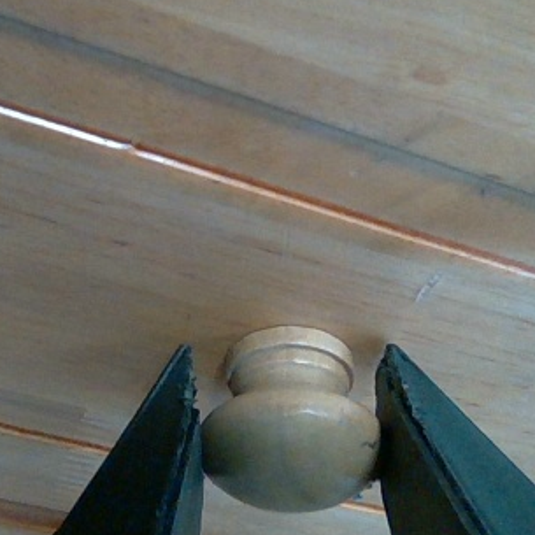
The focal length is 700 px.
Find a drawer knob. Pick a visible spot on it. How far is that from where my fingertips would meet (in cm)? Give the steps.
Where the fingertips would meet: at (268, 367), depth ≈ 10.0 cm
Drawer knob: at (292, 439), depth ≈ 8.5 cm
Ahead = object depth - fingertip depth = 8.5 - 10.0 = -1.5 cm
Right of the fingertips ≈ 0.2 cm
Down from the fingertips ≈ 0.6 cm
Distance = √(ahead² + right² + down²) = √((-1.5)² + 0.2² + 0.6²) = 1.6 cm
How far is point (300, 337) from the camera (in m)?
0.095
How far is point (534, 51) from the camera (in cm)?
6.5
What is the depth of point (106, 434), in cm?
12.1
